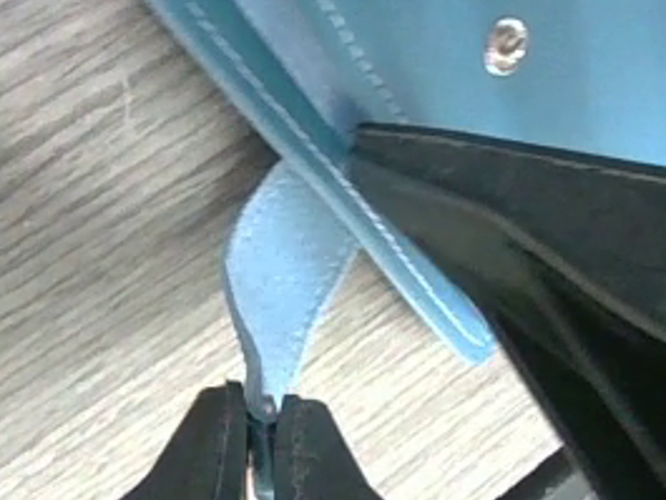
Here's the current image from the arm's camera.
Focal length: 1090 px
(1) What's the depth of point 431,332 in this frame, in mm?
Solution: Roughly 215 millimetres.
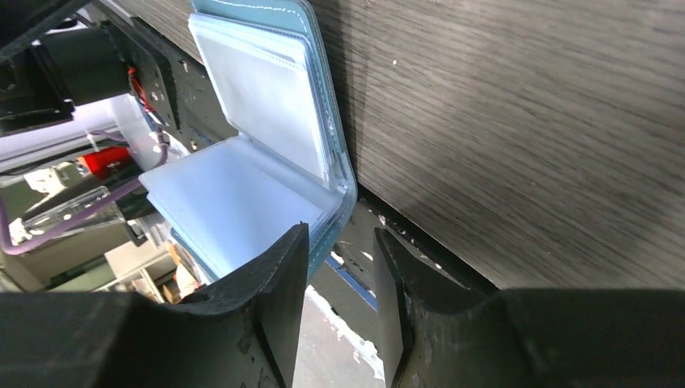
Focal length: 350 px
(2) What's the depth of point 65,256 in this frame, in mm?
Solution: Roughly 3518 millimetres.
